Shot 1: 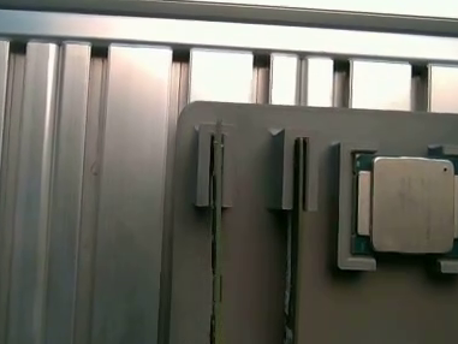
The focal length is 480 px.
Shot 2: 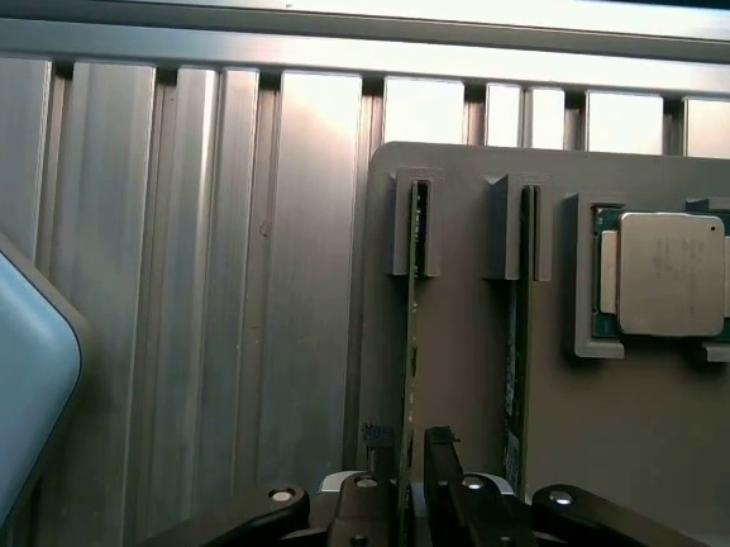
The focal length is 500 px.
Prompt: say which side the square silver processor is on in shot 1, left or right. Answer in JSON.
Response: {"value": "right"}

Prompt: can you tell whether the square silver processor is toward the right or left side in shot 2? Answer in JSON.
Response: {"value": "right"}

